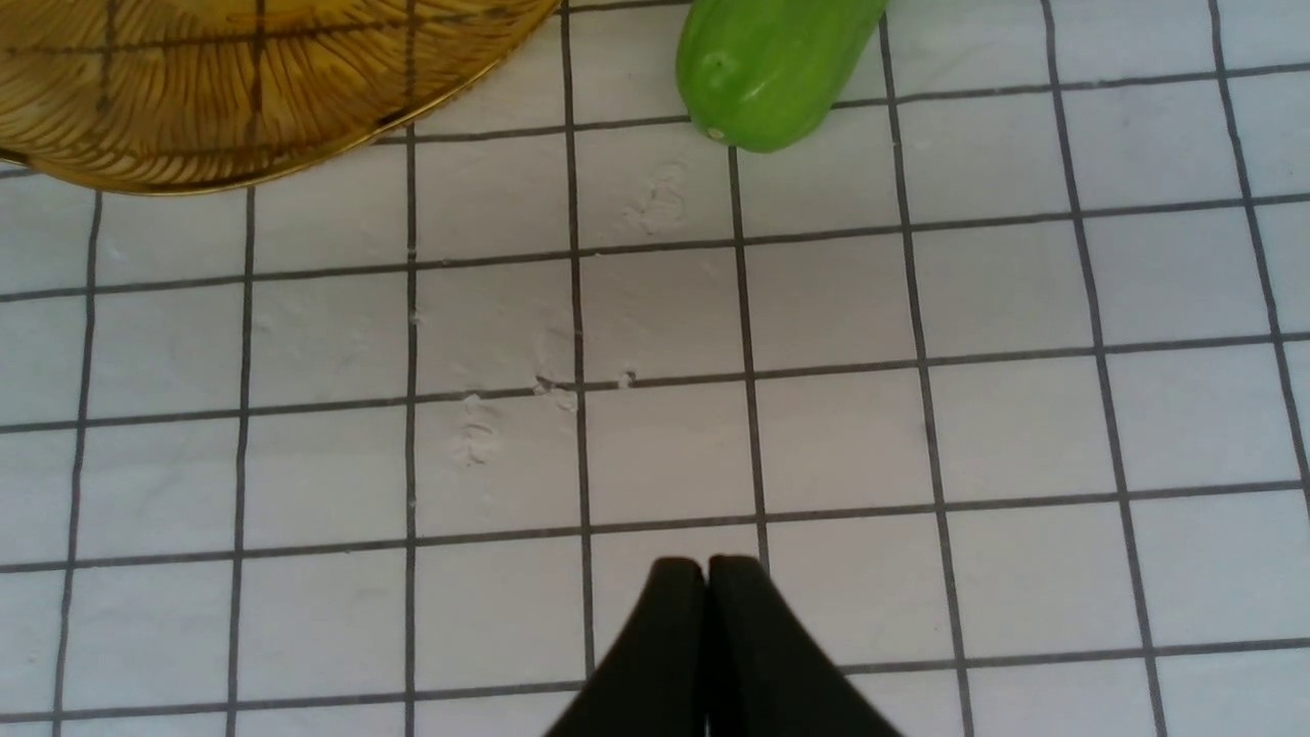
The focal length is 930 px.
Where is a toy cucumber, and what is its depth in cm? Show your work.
Position in the image: (771, 52)
Edges: (677, 76), (849, 76)
Apparent size = 849 - 677 = 172 px
Actual size: about 4.8 cm
Distance = focal length * actual size / apparent size = 930 * 4.8 / 172 = 26.0 cm
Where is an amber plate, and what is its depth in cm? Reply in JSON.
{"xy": [175, 95], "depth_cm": 28.8}
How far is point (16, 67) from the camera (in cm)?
28.7
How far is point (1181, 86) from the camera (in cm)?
27.5
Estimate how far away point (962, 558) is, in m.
0.25
